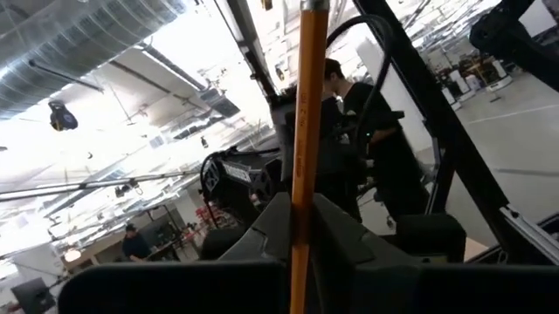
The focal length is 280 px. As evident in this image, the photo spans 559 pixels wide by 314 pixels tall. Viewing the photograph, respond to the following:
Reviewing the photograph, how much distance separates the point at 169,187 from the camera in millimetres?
5351

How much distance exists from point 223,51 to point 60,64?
77.89 inches

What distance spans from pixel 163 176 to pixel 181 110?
1.39 m

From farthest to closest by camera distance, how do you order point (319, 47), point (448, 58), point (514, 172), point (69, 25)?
point (448, 58) → point (514, 172) → point (69, 25) → point (319, 47)

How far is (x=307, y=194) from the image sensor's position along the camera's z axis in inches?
3.50

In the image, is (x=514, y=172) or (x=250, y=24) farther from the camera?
(x=514, y=172)

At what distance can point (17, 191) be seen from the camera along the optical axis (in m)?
3.35

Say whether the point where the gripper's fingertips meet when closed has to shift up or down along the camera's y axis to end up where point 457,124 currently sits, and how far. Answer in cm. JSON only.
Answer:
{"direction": "up", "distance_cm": 7.7}

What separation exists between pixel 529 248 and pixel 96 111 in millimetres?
4257

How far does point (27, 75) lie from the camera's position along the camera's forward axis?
202.6 cm

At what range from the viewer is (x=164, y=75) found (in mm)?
3847

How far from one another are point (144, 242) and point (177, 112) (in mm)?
2375

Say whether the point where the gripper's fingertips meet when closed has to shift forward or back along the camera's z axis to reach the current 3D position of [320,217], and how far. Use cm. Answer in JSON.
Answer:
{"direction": "back", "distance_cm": 2.6}

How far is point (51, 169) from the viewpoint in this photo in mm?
3767

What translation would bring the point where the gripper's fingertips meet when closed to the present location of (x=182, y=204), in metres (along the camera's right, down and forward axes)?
(-1.902, 0.851, 5.320)

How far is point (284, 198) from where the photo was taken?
0.319 feet

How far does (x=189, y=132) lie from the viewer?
523.6cm

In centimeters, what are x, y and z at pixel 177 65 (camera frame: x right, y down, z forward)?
(-125.6, -113.4, 341.5)

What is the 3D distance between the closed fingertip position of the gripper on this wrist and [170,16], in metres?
2.56

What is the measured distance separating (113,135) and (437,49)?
197.55 inches

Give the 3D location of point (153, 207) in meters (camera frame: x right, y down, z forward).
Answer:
(-2.376, 0.888, 5.227)

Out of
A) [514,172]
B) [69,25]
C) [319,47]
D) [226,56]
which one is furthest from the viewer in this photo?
[226,56]

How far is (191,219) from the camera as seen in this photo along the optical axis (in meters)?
5.39

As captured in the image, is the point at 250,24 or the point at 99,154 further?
the point at 99,154

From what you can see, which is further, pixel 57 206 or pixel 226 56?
pixel 57 206

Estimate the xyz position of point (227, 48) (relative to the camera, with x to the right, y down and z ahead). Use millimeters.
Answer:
(-708, -1459, 3706)

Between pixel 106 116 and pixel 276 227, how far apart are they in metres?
4.42
